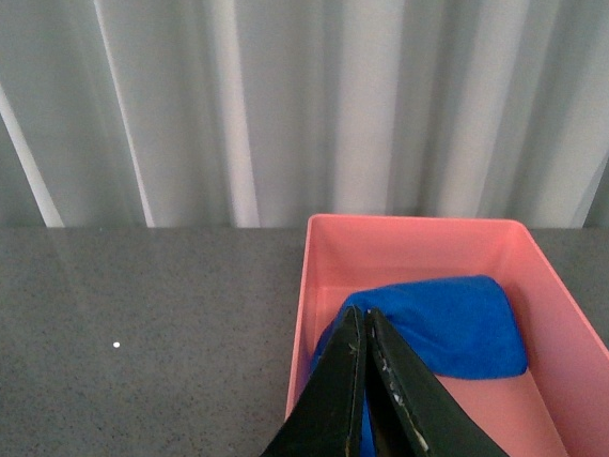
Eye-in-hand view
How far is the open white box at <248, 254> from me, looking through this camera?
I can't find the open white box in this picture.
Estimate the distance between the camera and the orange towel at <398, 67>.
The camera can't see the orange towel from here.
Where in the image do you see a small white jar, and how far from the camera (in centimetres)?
I can't see the small white jar here.
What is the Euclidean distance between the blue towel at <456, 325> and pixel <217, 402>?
approx. 24.3 centimeters
